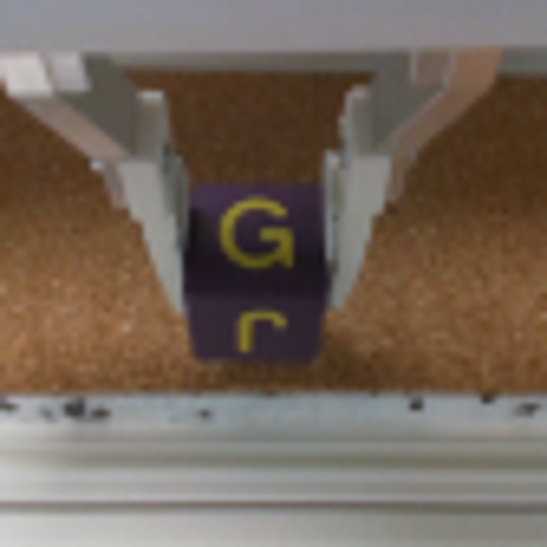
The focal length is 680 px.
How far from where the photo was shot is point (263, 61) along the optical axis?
45.7 centimetres

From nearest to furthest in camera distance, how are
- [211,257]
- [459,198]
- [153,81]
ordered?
[211,257] < [459,198] < [153,81]

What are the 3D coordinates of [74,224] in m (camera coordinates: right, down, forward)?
(-0.087, -0.021, 0.290)

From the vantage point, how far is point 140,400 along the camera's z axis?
208mm

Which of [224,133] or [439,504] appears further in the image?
[224,133]

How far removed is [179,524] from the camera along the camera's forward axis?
0.613 feet

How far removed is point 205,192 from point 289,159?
6.64 inches

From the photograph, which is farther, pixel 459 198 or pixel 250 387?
pixel 459 198

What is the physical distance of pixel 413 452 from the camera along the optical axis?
207 mm

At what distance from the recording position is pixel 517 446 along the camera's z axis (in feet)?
0.690

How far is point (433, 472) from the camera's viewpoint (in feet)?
0.663

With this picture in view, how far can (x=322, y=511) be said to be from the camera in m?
0.191

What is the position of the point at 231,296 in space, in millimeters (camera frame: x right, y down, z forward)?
(-13, 6, 180)

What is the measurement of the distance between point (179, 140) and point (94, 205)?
0.084 metres

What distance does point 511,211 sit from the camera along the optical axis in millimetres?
310

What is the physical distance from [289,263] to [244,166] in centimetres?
17.2

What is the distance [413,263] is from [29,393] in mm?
148

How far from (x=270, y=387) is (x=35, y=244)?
126 millimetres

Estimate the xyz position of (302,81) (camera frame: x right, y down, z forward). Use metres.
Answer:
(0.015, -0.126, 0.447)

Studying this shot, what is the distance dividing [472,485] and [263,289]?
0.084m

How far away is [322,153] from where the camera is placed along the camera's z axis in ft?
1.182

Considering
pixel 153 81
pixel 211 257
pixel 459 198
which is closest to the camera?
pixel 211 257
